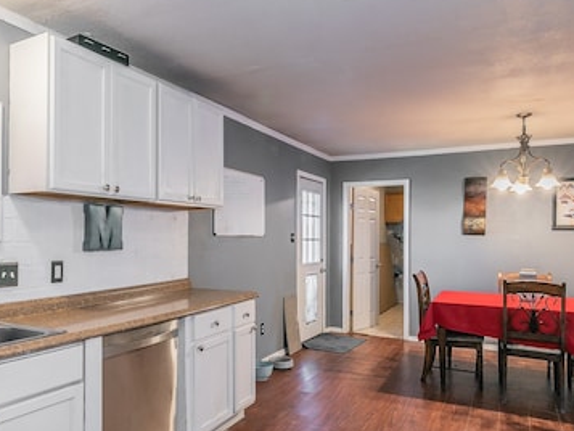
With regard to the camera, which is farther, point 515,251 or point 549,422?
point 515,251

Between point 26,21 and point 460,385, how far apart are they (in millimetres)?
4204

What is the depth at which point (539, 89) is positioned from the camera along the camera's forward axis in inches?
152

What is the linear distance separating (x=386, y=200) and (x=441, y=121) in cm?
490

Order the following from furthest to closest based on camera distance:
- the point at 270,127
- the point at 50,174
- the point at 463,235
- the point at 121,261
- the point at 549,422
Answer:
the point at 463,235, the point at 270,127, the point at 549,422, the point at 121,261, the point at 50,174

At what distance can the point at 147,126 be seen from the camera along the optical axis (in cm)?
279

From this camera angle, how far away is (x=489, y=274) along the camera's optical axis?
231 inches

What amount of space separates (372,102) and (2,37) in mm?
2696

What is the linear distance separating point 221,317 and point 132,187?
970mm

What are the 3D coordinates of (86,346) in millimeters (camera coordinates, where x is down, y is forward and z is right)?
(565, 2012, -868)

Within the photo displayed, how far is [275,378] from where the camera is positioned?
4.41m

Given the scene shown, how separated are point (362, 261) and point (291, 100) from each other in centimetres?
338

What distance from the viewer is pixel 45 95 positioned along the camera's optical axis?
2.23 meters

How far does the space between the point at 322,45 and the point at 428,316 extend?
2.52 m

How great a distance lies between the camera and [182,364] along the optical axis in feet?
8.61

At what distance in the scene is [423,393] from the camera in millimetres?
4121

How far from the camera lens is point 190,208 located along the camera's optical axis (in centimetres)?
337

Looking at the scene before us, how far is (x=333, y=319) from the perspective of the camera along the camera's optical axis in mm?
6522

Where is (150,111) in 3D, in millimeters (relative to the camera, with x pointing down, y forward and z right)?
(-596, 2810, -798)

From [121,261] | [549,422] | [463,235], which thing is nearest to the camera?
[121,261]

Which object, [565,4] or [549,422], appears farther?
[549,422]

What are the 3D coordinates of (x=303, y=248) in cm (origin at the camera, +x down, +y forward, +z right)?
(40, 581, 17)
